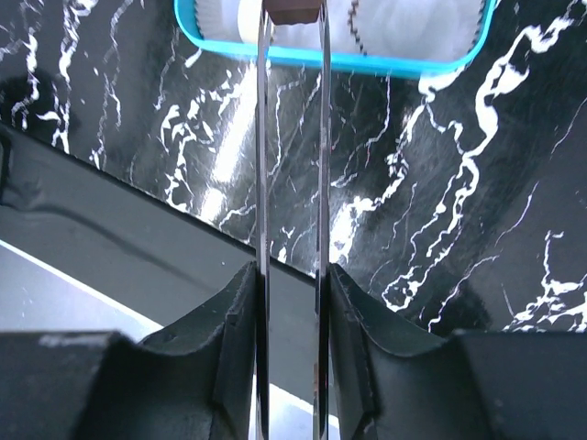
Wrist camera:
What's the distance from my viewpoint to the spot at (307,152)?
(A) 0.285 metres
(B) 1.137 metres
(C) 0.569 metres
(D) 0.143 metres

A

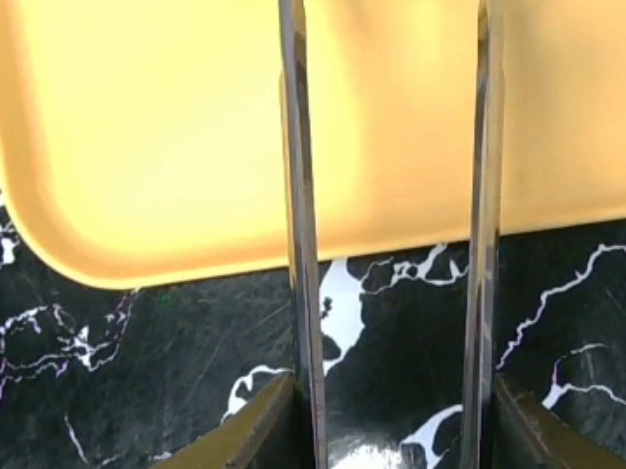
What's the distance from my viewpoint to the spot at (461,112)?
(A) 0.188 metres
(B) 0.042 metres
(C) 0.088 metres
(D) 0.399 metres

A

